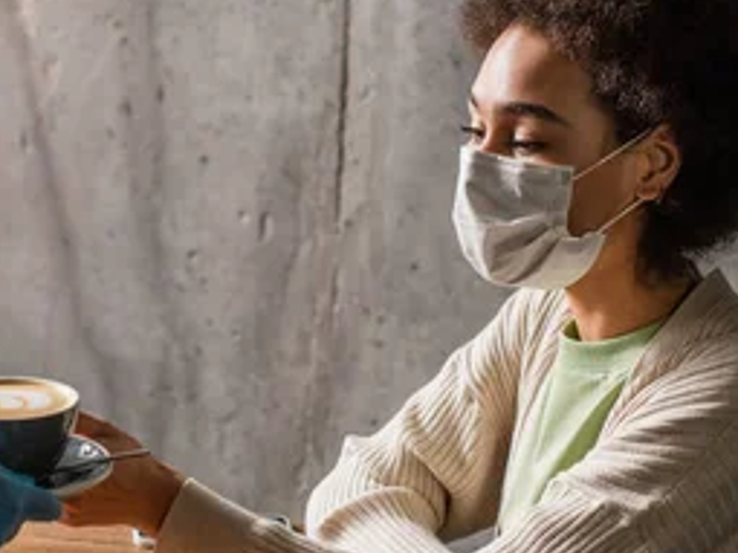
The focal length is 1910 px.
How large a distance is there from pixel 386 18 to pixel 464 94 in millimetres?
166

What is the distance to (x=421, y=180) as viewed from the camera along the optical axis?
9.42 ft

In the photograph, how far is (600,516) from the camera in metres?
1.79

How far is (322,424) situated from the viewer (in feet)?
10.0

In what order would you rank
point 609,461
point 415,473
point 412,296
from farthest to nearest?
point 412,296 > point 415,473 > point 609,461

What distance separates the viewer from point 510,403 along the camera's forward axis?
7.31 ft

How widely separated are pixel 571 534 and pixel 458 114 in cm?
114

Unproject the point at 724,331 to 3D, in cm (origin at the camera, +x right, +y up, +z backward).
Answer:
(36, -6, -196)

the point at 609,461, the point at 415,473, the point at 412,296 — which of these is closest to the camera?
the point at 609,461

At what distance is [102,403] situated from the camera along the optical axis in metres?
3.19

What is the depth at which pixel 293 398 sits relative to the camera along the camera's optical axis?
121 inches

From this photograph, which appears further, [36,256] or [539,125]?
[36,256]

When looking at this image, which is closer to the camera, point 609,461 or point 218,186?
point 609,461

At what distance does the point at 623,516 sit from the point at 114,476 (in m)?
0.48

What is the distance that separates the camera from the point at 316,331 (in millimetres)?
3021

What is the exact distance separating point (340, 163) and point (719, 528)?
1.25 meters

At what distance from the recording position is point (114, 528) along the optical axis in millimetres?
2125

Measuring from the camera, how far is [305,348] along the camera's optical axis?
3036mm

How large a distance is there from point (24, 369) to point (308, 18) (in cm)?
81

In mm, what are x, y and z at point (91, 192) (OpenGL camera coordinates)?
(-454, 137, -3110)

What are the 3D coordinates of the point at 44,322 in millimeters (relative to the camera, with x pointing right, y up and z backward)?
(-545, -78, -3201)

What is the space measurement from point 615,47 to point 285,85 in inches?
39.7

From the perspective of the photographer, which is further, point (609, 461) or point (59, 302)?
point (59, 302)
